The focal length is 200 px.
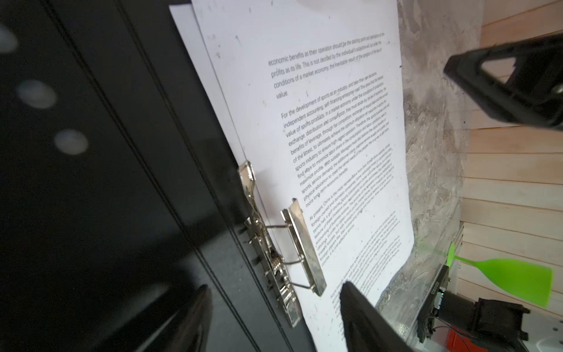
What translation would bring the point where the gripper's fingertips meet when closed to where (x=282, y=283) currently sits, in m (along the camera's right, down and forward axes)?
(0.006, 0.015, 0.043)

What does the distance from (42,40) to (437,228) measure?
22.67 inches

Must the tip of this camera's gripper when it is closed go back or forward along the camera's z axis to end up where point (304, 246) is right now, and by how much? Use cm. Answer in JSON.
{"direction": "forward", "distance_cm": 2.4}

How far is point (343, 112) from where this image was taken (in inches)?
6.27

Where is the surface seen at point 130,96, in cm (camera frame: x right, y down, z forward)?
(-5.6, -3.0, 7.6)

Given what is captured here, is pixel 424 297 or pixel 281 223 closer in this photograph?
pixel 281 223

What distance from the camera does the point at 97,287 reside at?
0.249 ft

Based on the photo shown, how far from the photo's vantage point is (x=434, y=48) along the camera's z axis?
0.285 m

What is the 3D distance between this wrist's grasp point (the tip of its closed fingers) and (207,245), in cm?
4.1

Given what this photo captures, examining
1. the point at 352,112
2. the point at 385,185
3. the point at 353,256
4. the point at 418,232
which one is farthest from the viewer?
the point at 418,232

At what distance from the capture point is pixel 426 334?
0.426 m

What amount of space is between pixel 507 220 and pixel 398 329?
1.767ft

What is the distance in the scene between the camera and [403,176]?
0.841 ft

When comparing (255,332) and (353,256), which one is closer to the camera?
(255,332)

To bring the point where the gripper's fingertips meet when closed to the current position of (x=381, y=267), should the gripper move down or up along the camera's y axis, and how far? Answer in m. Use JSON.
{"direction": "down", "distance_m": 0.050}

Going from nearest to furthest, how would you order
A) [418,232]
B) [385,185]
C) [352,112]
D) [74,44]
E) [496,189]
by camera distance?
1. [74,44]
2. [352,112]
3. [385,185]
4. [418,232]
5. [496,189]

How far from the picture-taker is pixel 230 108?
100 millimetres

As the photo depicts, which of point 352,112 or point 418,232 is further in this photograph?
point 418,232

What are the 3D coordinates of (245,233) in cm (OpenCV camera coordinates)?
(-1.7, 2.9, 11.6)

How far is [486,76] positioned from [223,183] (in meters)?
0.240

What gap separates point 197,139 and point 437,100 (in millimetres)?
394

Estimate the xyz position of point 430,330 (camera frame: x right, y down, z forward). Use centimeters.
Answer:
(33.5, 30.0, 42.2)

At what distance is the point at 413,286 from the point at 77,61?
0.486m

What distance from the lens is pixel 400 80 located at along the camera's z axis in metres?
0.220

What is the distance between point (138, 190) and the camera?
8.1 centimetres

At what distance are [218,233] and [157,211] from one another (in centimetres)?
3.2

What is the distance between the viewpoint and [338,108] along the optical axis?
155 mm
